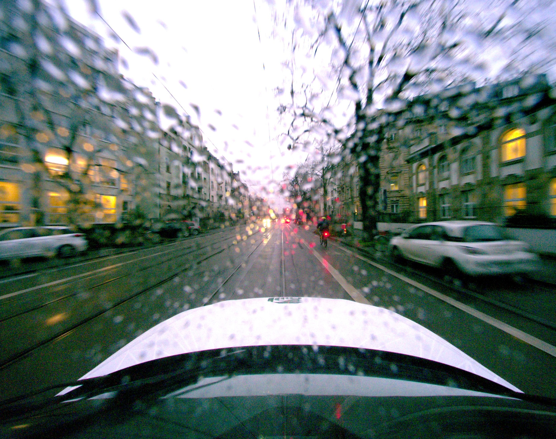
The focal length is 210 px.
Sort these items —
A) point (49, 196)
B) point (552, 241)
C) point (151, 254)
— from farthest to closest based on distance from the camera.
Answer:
1. point (49, 196)
2. point (151, 254)
3. point (552, 241)

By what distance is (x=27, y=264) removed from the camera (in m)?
8.29

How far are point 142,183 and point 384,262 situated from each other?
1249 inches

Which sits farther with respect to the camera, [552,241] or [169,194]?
[169,194]

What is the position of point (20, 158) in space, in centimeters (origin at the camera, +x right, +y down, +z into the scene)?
(-1830, -410, 1459)

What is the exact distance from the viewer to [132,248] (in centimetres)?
1233

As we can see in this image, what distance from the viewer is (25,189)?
13957 millimetres

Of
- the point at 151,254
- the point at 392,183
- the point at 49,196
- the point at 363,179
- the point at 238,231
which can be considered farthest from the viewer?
the point at 392,183

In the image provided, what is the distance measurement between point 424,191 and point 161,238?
2507cm

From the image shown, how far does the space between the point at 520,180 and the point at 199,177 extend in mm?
43788

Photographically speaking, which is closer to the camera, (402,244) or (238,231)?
(402,244)

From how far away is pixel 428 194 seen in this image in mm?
21192

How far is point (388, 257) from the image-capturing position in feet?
26.9

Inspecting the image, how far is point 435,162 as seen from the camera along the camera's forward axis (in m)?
20.1

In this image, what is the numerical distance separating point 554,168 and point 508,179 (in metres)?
2.33

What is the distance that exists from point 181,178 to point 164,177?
423cm

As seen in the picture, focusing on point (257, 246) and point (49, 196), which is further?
point (49, 196)

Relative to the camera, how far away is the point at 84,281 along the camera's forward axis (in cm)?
548

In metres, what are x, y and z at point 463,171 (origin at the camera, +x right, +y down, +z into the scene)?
(15.07, -3.81, 17.26)

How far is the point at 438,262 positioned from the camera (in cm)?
557

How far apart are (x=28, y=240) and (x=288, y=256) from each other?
35.5ft

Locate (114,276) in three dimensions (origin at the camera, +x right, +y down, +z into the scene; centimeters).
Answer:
(-466, 160, 578)

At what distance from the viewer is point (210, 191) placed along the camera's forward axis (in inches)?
1936
